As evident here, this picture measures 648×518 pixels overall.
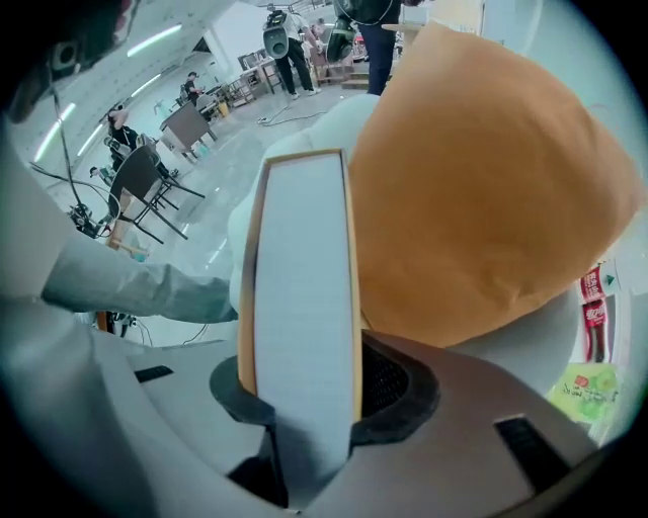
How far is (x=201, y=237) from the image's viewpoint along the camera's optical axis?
91.0 centimetres

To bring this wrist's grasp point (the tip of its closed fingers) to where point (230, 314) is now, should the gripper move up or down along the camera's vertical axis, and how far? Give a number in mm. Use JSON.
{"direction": "down", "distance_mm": 136}

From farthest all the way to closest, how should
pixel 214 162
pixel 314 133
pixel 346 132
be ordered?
pixel 214 162 → pixel 314 133 → pixel 346 132

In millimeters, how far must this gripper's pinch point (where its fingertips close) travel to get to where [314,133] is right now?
414

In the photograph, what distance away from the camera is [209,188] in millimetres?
1130

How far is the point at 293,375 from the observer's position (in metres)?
0.064

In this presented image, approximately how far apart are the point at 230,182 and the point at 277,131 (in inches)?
30.72

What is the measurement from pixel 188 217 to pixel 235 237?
3.777 ft

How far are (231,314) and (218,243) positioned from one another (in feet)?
2.043

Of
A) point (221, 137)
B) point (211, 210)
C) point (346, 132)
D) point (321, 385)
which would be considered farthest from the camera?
point (221, 137)

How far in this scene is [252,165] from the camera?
3.658ft

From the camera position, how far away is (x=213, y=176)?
1204 millimetres

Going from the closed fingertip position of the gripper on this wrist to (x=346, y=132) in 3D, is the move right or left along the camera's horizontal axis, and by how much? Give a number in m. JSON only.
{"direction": "right", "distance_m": 0.052}

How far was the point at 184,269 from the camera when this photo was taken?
2.739 ft

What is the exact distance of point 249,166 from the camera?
1120 millimetres

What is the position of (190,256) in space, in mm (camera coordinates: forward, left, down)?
(864, 932, 0)

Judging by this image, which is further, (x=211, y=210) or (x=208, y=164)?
(x=208, y=164)

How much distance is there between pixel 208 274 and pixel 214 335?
35.9cm

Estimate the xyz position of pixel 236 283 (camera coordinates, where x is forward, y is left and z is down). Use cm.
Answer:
(41.3, 26.3, 8.1)

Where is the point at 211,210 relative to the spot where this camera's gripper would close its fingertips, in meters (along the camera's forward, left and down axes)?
(0.889, 0.871, -0.403)

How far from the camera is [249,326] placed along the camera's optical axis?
0.234 feet

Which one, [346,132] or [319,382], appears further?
[346,132]

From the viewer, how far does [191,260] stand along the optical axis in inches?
33.46

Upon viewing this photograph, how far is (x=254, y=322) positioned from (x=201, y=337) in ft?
3.106

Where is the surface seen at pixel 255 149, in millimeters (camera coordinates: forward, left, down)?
(1223, 669, -1030)

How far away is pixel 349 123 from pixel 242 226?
36.1 centimetres
